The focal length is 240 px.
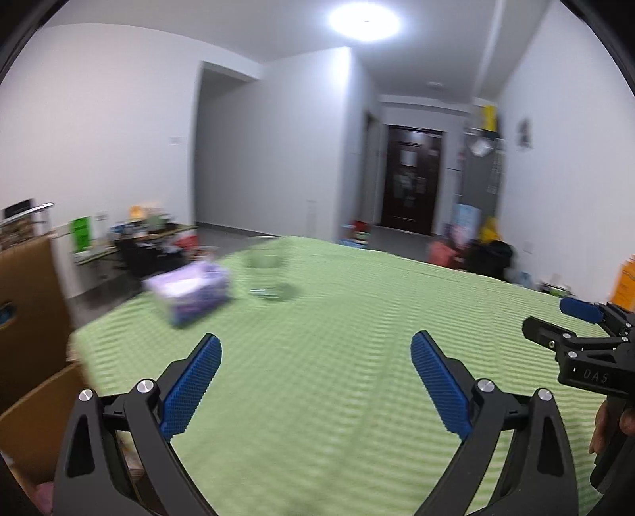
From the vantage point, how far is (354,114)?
9.118ft

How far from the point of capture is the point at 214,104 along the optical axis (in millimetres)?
3206

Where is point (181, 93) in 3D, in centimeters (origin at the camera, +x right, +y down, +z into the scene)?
(-150.3, -194.8, 190.1)

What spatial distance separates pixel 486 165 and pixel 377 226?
2749mm

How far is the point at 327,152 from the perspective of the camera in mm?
2744

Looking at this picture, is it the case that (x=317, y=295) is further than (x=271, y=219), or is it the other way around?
(x=271, y=219)

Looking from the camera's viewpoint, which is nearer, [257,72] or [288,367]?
[288,367]

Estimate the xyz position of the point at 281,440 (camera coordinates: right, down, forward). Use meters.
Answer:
(-0.035, 0.176, 0.201)

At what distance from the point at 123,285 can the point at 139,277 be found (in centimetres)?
53.8

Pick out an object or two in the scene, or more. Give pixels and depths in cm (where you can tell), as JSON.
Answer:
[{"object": "purple tissue pack", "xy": [191, 292], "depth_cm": 36.3}, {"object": "green checked tablecloth", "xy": [337, 357], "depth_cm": 33.0}, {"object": "clear glass", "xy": [266, 274]}, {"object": "cardboard box", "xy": [38, 417]}]

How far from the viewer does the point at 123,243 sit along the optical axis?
4.007 feet

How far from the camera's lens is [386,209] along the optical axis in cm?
486.7

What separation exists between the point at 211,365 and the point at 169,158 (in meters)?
2.820

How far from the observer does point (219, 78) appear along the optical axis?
3.004 m

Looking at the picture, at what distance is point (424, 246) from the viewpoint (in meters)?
3.873

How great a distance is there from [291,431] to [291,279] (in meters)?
0.381

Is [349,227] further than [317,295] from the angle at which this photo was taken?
Yes

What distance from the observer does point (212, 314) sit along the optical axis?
40.1 centimetres
